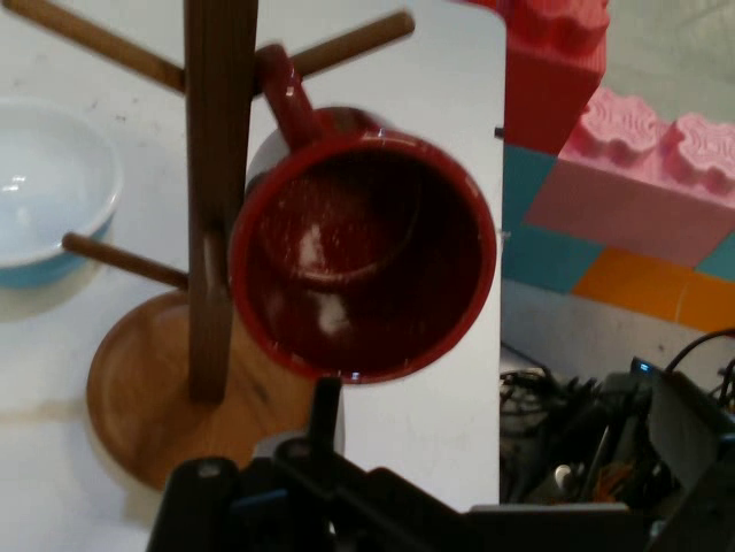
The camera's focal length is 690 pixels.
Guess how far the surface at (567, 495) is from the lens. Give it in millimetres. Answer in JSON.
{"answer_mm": 823}

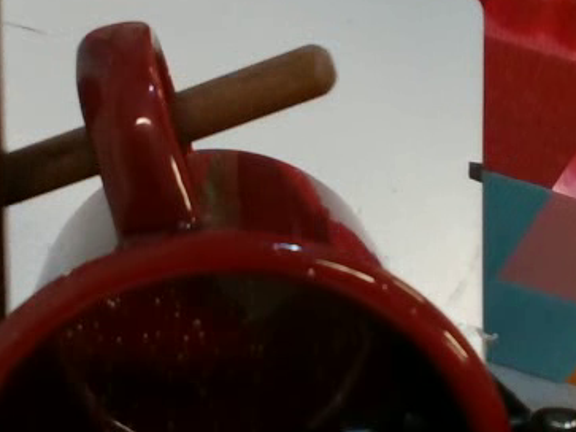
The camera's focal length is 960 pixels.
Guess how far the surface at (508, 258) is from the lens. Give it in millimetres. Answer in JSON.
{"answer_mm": 1051}

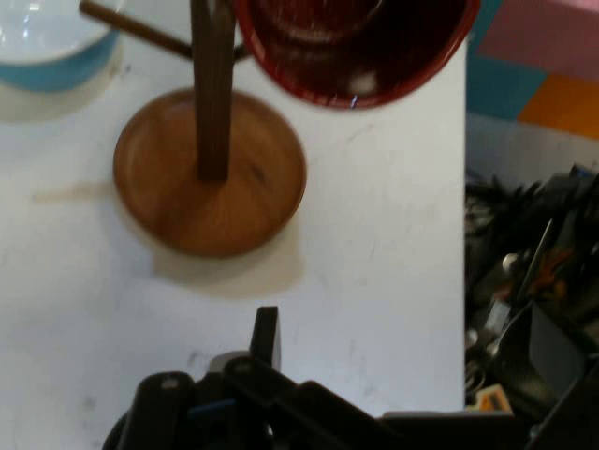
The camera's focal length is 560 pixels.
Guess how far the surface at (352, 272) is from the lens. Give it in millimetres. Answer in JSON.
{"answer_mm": 424}

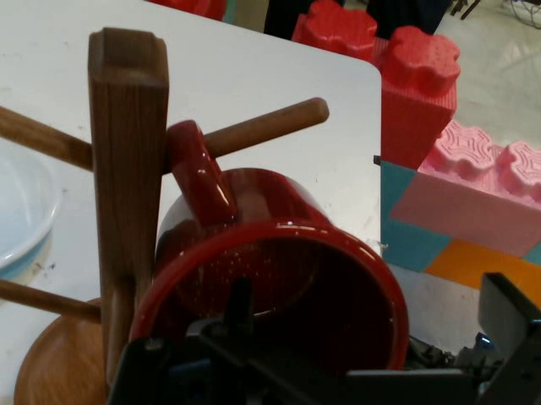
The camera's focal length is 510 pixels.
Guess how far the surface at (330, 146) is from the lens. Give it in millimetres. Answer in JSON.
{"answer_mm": 607}

